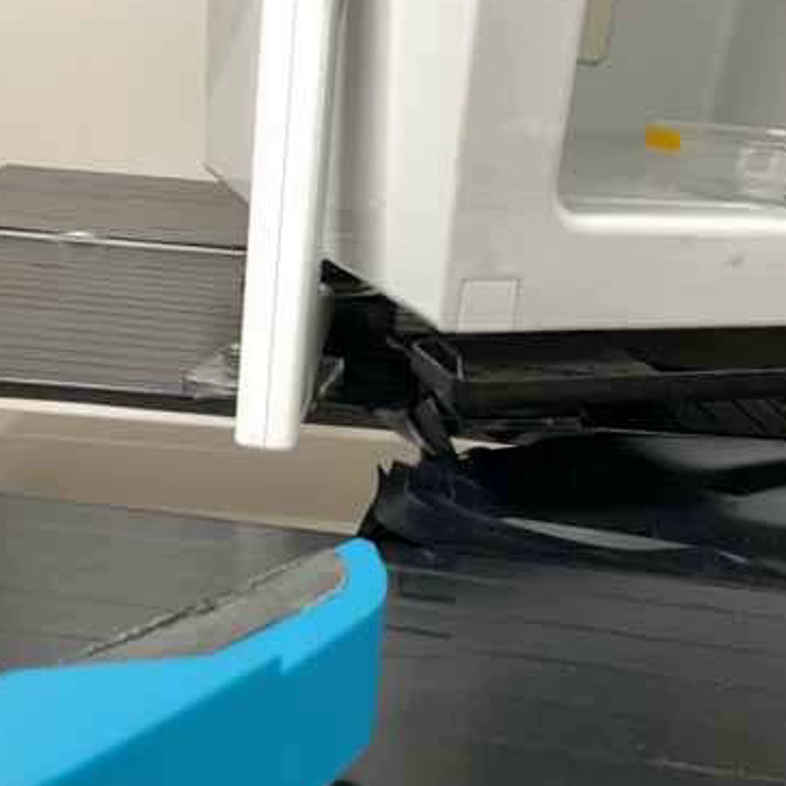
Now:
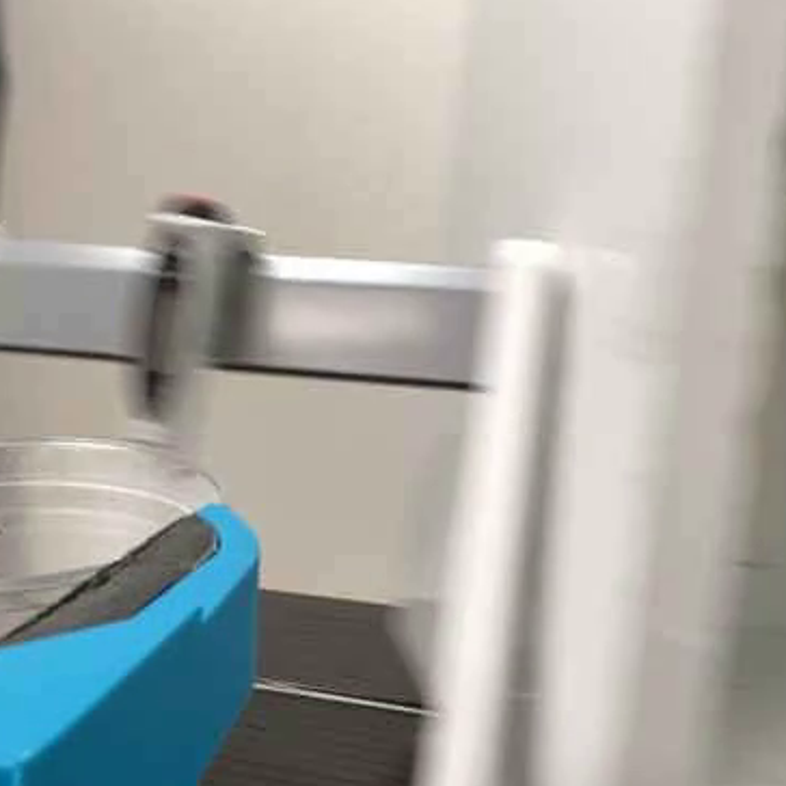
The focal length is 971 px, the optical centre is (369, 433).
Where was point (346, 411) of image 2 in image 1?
out of view
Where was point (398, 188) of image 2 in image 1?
out of view
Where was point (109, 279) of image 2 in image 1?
out of view
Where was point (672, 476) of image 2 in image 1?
out of view
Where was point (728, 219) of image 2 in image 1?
out of view
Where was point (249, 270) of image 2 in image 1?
out of view
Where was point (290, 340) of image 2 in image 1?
out of view
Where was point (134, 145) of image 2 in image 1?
out of view
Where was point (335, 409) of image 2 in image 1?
out of view
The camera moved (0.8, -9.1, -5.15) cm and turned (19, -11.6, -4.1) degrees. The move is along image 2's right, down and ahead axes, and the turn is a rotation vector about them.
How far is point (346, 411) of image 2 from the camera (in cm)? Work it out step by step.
In image 1: out of view, so can't triangulate
Estimated depth ≈ 107.6 cm
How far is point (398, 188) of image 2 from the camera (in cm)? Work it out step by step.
In image 1: out of view, so can't triangulate
Estimated depth ≈ 107.0 cm
